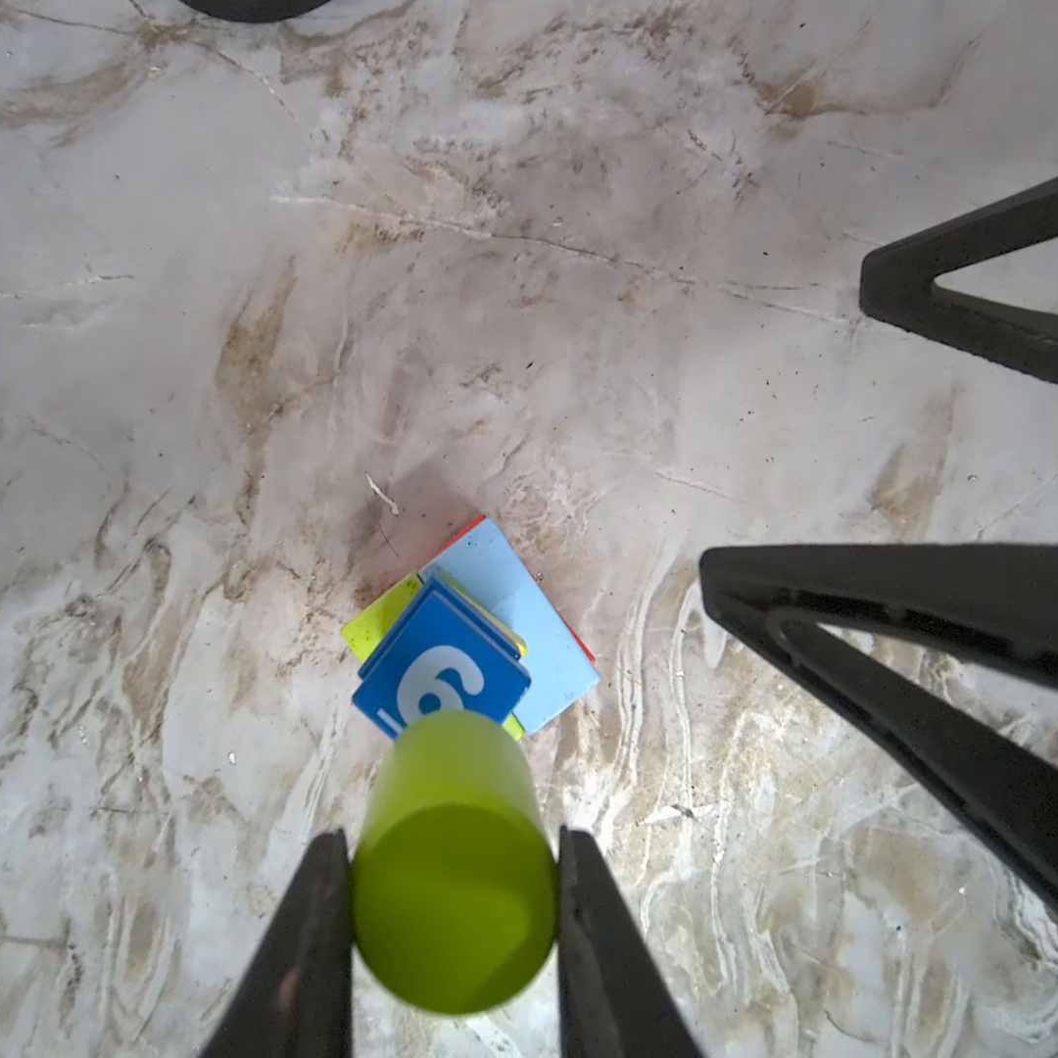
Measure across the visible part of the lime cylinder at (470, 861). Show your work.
True span: about 2.7 cm
Opposite edges: (355, 861), (553, 861)
Span in pixels = 553 - 355 = 198 px
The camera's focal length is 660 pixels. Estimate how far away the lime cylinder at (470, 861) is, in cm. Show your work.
Distance from the camera = focal length * true span / span in pixels = 660 * 2.7 / 198 = 9.0 cm
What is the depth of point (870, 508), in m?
0.253
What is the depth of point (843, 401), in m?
0.254
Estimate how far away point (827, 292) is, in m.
0.255
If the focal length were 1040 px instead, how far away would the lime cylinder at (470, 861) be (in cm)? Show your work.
Distance from the camera = focal length * true span / span in pixels = 1040 * 2.7 / 198 = 14.2 cm
